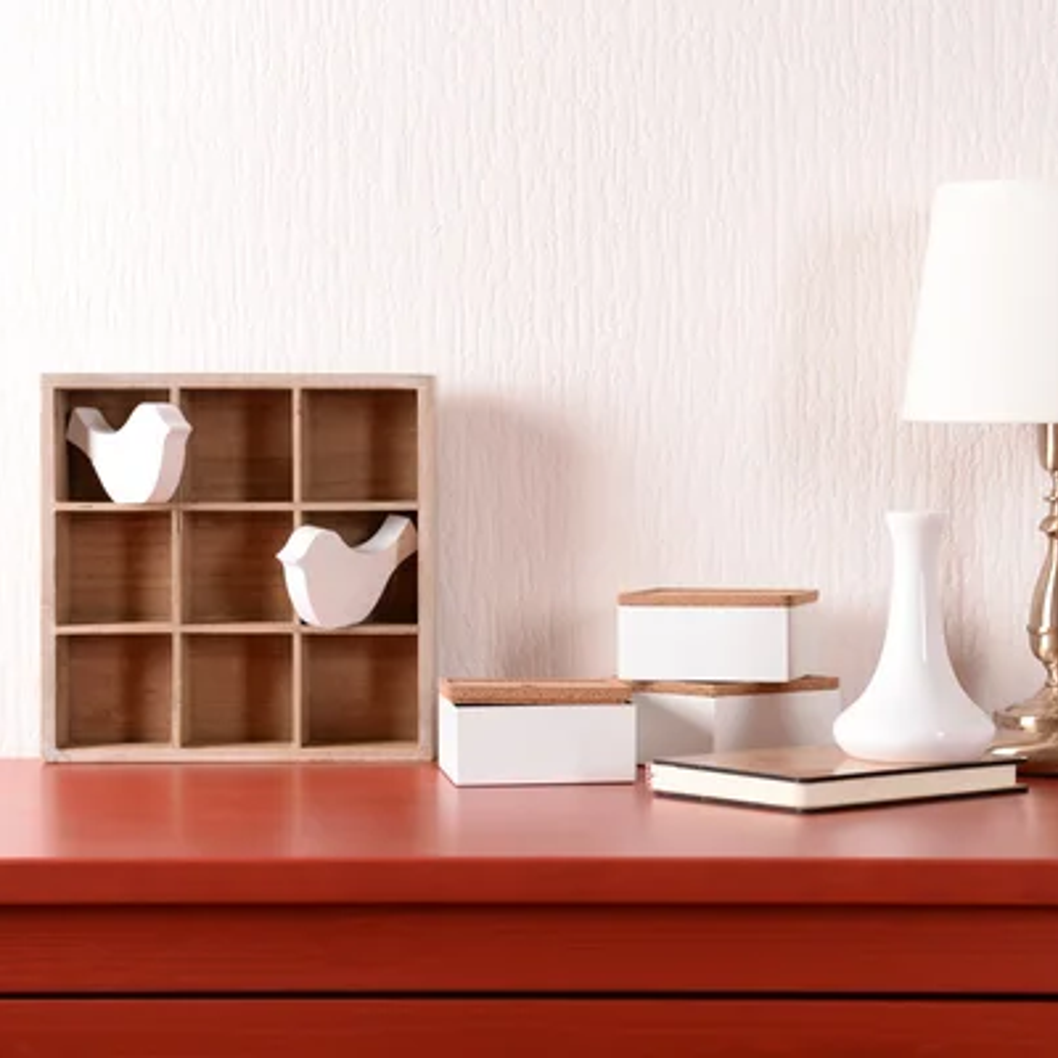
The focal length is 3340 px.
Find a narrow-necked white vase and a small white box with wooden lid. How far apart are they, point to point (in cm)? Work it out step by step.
Narrow-necked white vase: pixel (913, 665), depth ≈ 218.7 cm
Small white box with wooden lid: pixel (733, 715), depth ≈ 225.3 cm
Gap in the image plane ≈ 12.2 cm
Depth gap = 225.3 - 218.7 = 6.6 cm
Distance = sqrt(gap in the image plane^2 + depth gap^2) = sqrt(12.2^2 + 6.6^2) = 13.9 cm
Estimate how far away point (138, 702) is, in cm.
236.3
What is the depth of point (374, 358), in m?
2.38
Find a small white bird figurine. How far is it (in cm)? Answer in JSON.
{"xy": [342, 572], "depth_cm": 228.3}
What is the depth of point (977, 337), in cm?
221.8
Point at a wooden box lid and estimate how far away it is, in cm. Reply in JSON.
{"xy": [736, 689], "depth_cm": 225.6}
